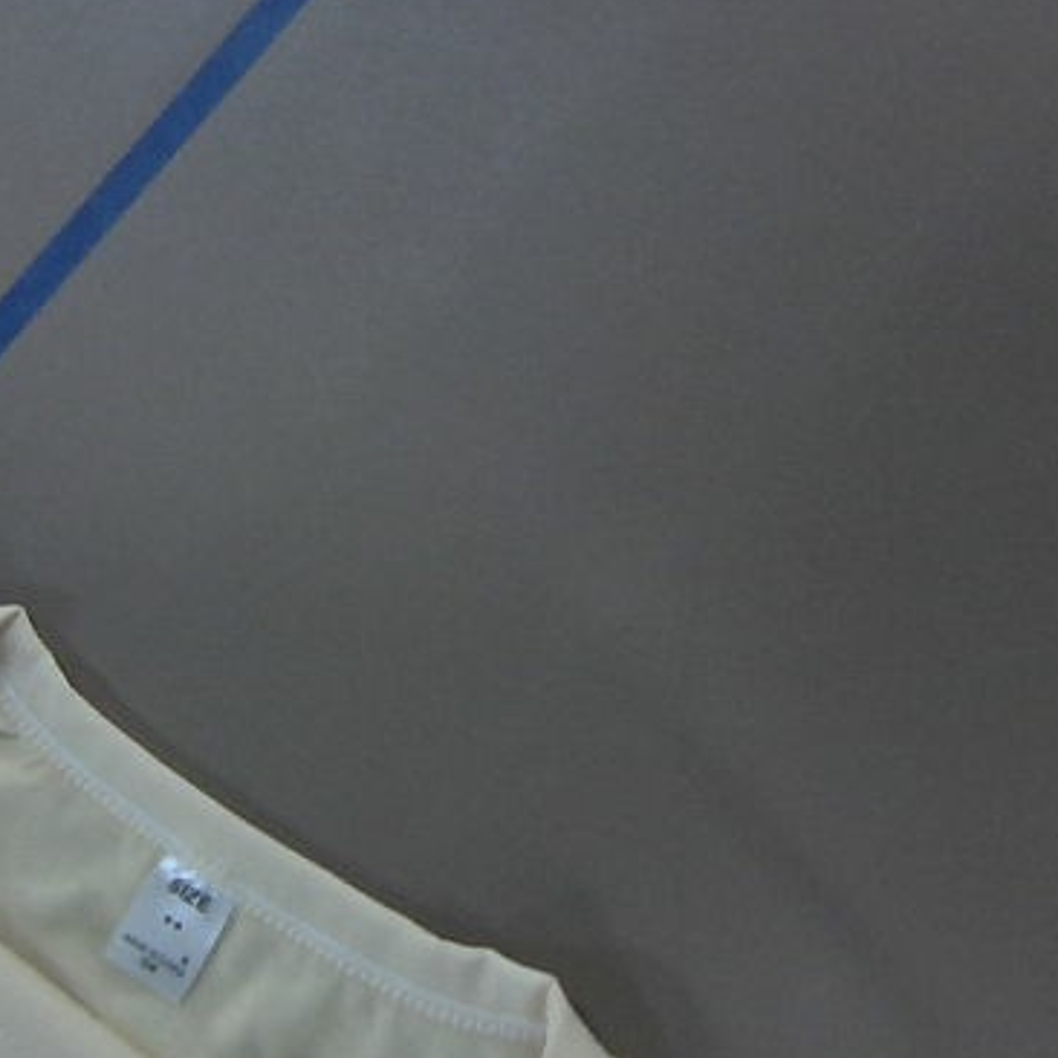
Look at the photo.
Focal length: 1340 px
The small white label is approximately 2.0 cm in width.
The distance between the lens and the small white label is 29.6 cm.
